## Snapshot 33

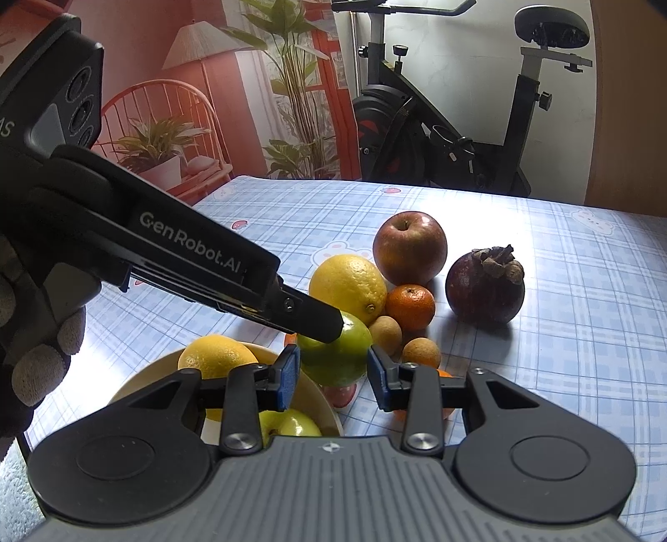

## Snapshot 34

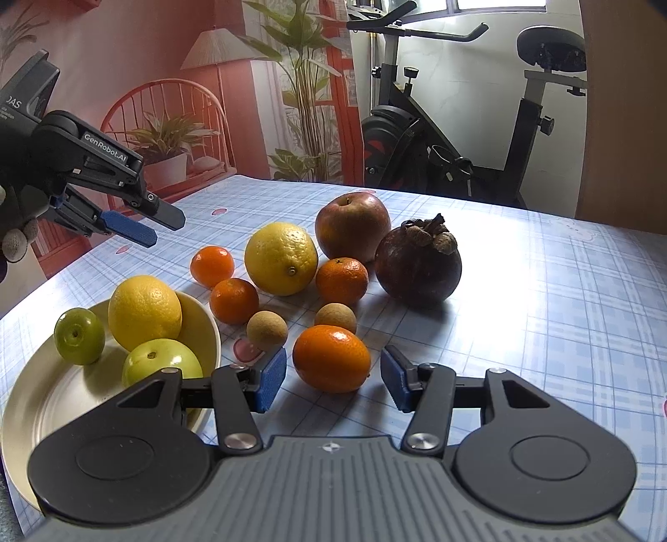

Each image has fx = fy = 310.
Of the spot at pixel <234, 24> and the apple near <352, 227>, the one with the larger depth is the spot at pixel <234, 24>.
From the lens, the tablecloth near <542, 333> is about 7 in away.
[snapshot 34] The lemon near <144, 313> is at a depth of 7 in.
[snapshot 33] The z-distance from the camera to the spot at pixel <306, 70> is 34 in.
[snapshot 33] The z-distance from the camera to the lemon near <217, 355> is 7 in.
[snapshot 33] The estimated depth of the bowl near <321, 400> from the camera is 7 in.
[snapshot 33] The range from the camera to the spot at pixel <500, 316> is 7 in.
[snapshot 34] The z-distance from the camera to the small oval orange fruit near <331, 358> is 5 in.
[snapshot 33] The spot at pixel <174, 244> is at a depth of 3 in.
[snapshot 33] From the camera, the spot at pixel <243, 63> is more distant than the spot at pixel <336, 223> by 15 in.
